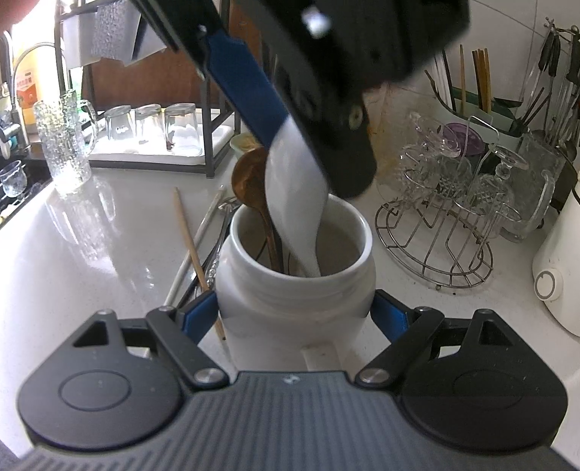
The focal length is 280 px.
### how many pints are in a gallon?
there are 8 pints in a gallon.

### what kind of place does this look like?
it looks like a kitchen, with utensils and glassware set out on a pale countertop.

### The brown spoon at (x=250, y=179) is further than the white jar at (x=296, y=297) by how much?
roughly 0.021 meters

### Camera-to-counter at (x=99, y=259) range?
roughly 0.258 meters

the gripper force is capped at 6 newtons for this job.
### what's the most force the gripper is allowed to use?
the gripper can use up to 6 newtons.

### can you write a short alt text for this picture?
a robot gripper reaches over a white crock of utensils, with glassware and a wire rack behind it.

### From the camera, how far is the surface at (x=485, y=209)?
roughly 0.287 meters

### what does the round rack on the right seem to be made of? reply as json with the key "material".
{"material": "metal wire"}

